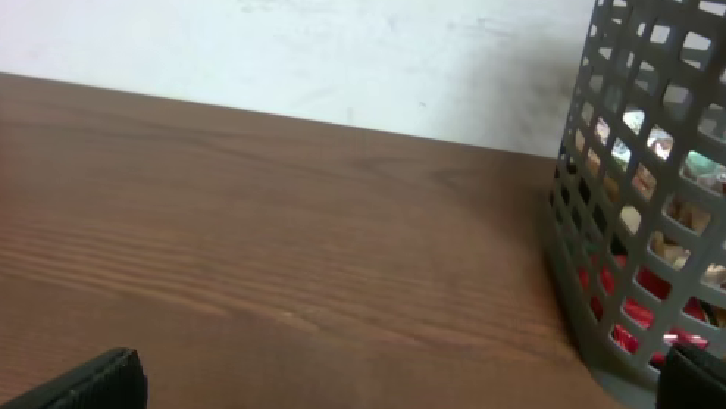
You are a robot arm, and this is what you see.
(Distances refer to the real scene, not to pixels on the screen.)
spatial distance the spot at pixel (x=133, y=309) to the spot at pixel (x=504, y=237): 12.3 inches.
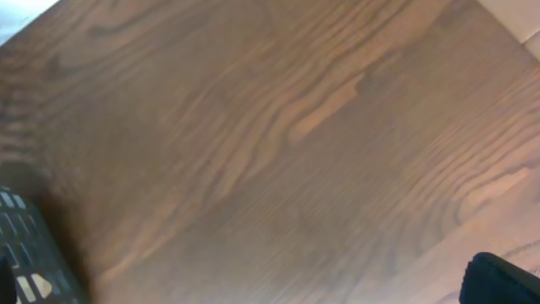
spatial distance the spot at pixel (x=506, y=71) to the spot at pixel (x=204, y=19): 14.2 inches.
